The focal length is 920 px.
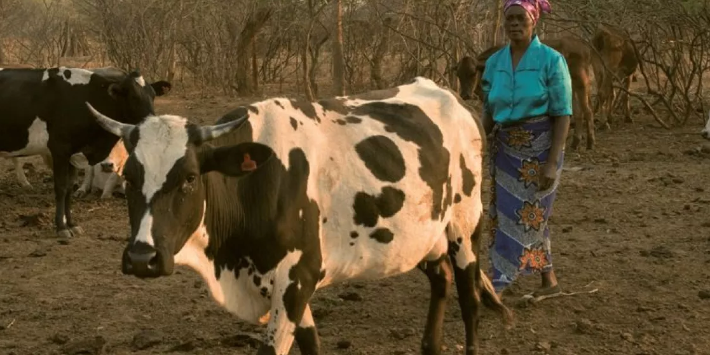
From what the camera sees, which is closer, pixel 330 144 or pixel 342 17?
pixel 330 144

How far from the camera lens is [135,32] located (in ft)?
56.4

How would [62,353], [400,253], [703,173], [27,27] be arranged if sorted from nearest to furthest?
[400,253]
[62,353]
[703,173]
[27,27]

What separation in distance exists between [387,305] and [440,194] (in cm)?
160

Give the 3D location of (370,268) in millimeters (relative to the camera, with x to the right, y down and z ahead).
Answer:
(73, 415, 4207)

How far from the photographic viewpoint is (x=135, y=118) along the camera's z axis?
8351 mm

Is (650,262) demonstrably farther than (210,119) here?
No

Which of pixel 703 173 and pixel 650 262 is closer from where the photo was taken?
pixel 650 262

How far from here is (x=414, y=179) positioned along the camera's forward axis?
14.1ft

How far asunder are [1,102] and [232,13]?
9.09 meters

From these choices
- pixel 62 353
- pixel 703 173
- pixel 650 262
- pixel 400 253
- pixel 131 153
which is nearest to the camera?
pixel 131 153

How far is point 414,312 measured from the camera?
579 centimetres

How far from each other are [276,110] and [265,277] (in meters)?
0.73

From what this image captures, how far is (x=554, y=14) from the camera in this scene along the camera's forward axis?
44.7ft

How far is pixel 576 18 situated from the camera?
44.0 ft

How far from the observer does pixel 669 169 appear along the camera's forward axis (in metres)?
10.5

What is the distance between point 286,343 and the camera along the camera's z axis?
380 centimetres

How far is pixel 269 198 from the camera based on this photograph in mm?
3736

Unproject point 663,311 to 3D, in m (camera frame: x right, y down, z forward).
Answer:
(1.92, 0.83, 5.70)

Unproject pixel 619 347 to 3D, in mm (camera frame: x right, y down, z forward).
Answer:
(1462, 940, 5075)

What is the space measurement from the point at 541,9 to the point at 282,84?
14903 mm

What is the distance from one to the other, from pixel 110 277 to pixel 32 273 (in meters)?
0.65

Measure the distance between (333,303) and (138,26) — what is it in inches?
491
